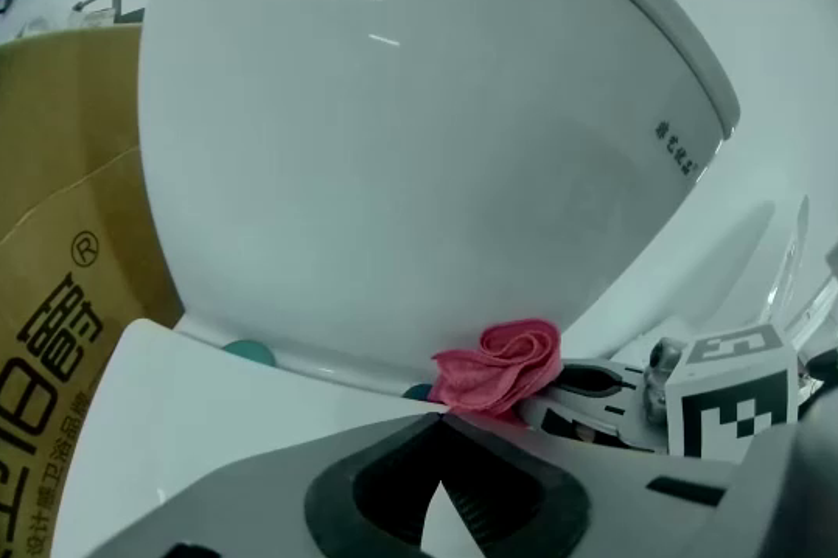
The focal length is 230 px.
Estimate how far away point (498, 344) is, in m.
0.16
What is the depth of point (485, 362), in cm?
15.1
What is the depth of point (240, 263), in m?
0.13
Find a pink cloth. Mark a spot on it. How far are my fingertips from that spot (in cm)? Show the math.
Where the fingertips would meet: at (453, 406), depth: about 11.0 cm
Pink cloth: at (518, 356), depth: about 14.9 cm
Forward = object depth - fingertip depth = 14.9 - 11.0 = 3.9 cm
Right of the fingertips: about 4.6 cm
Down from the fingertips: about -1.4 cm
Total distance = sqrt(forward^2 + right^2 + down^2) = sqrt(3.9^2 + 4.6^2 + (-1.4)^2) = 6.2 cm
